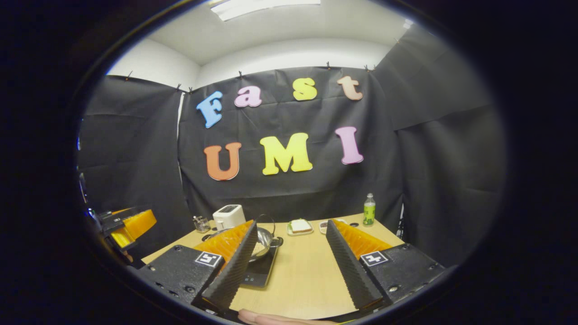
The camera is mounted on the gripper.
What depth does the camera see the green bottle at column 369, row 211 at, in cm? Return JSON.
{"answer_cm": 63.3}
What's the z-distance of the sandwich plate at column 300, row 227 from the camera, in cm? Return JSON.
{"answer_cm": 74.8}
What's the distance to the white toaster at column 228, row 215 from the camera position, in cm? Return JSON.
{"answer_cm": 69.0}
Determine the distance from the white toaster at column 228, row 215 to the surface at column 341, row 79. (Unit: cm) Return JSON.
{"answer_cm": 145.5}
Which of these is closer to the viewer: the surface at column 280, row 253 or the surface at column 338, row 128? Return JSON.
{"answer": "surface at column 280, row 253"}
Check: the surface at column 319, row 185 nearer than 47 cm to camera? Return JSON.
{"answer": false}
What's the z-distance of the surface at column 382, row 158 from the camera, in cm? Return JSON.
{"answer_cm": 93.9}
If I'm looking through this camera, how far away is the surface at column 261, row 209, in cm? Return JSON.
{"answer_cm": 103.0}
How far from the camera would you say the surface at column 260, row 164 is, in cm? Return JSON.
{"answer_cm": 106.3}
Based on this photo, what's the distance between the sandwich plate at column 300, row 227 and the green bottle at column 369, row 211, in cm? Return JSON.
{"answer_cm": 39.0}
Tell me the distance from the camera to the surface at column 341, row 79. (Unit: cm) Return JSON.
{"answer_cm": 101.7}
